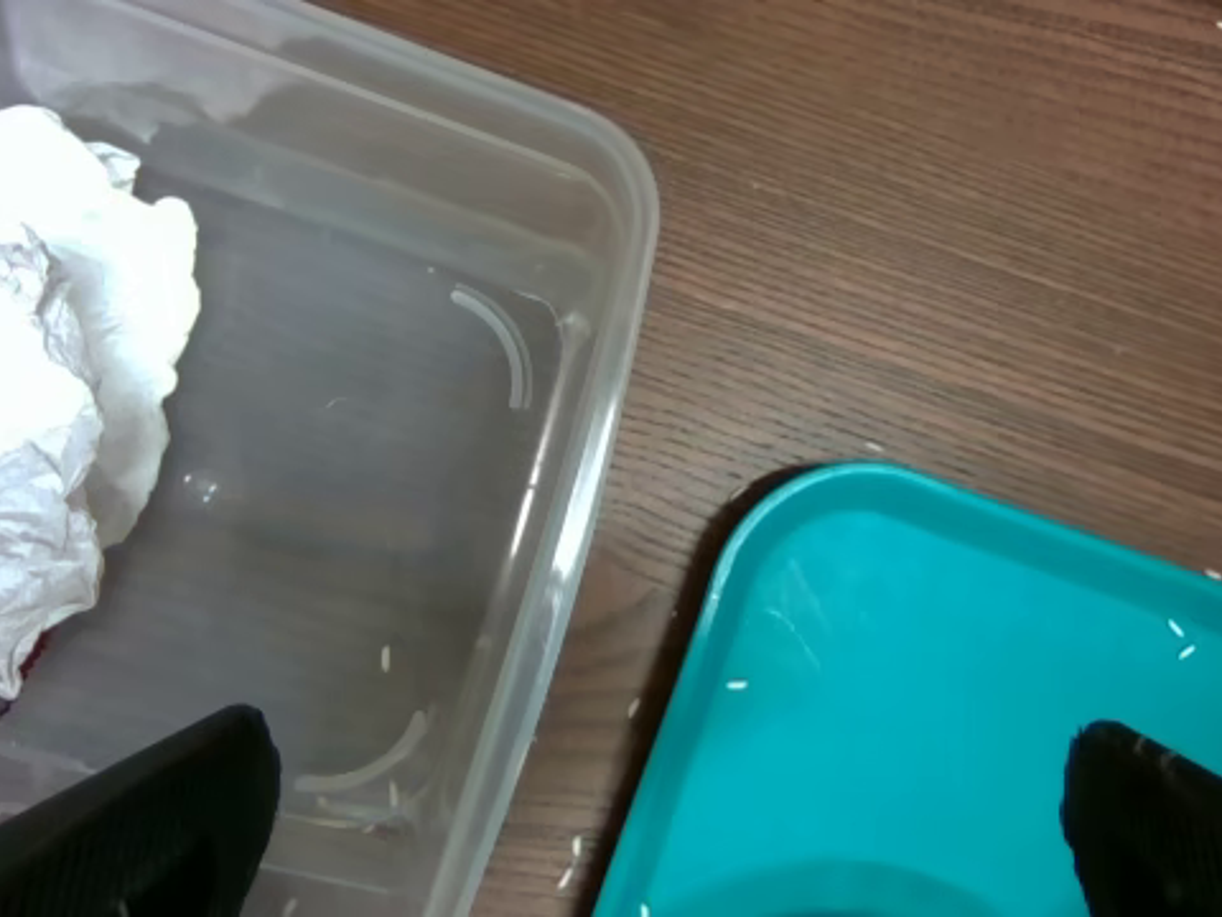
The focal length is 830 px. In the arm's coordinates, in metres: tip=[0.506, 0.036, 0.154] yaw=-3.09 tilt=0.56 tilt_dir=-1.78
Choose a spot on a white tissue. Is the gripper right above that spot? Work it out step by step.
White tissue: at (24, 268)
Going straight down, the gripper lands at: (588, 616)
Offset right in the picture ~ -0.132 m
Offset up in the picture ~ 0.084 m
Picture right, in the arm's axes = (cos(yaw), sin(yaw)) = (cos(-3.09), sin(-3.09)) = (-0.999, -0.052)
Picture up, in the arm's axes = (-sin(yaw), cos(yaw)) = (0.052, -0.999)
Move = offset right * picture right + offset up * picture up = -0.132 * (-0.999, -0.052) + 0.084 * (0.052, -0.999) = (0.136, -0.077) m
New position = tip + move = (0.506, 0.036) + (0.136, -0.077) = (0.642, -0.041) m
Length of the move = sqrt(0.136**2 + (-0.077)**2) = 0.156 m
Lined up (within 0.02 m)? 0.156 >= 0.02, so no
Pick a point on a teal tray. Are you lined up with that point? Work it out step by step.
Teal tray: at (930, 627)
Going straight down, the gripper lands at: (588, 616)
Offset right in the picture ~ 0.107 m
Offset up in the picture ~ -0.005 m
Picture right, in the arm's axes = (cos(yaw), sin(yaw)) = (cos(-3.09), sin(-3.09)) = (-0.999, -0.052)
Picture up, in the arm's axes = (-sin(yaw), cos(yaw)) = (0.052, -0.999)
Move = offset right * picture right + offset up * picture up = 0.107 * (-0.999, -0.052) + (-0.005) * (0.052, -0.999) = (-0.107, -0.001) m
New position = tip + move = (0.506, 0.036) + (-0.107, -0.001) = (0.399, 0.035) m
Length of the move = sqrt((-0.107)**2 + (-0.001)**2) = 0.107 m
Lined up (within 0.02 m)? 0.107 >= 0.02, so no
